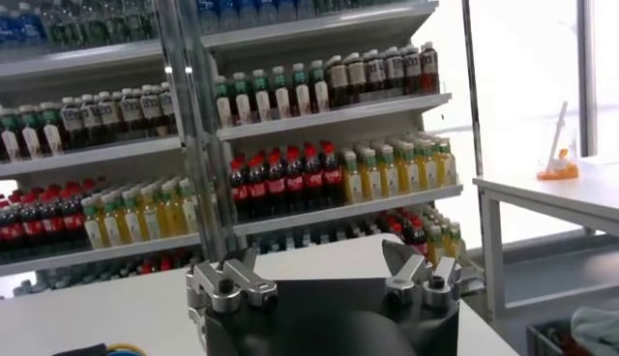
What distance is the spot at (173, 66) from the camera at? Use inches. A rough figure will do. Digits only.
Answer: 40
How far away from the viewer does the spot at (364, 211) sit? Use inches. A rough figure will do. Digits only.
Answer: 48
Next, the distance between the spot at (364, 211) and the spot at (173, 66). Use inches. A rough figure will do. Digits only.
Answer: 32
